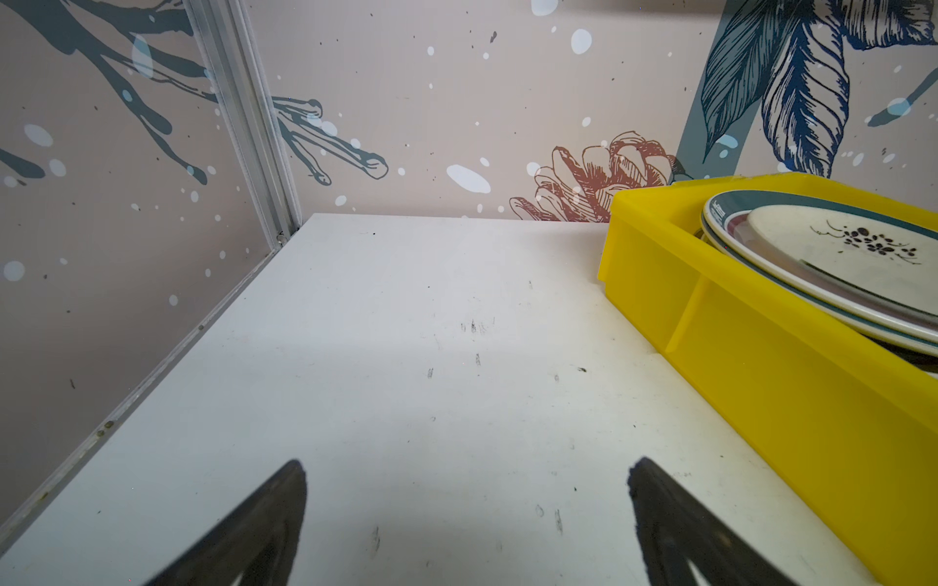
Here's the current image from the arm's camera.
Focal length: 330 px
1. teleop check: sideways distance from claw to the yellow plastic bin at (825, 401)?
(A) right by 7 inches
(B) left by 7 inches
A
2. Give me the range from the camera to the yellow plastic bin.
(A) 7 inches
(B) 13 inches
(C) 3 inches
A
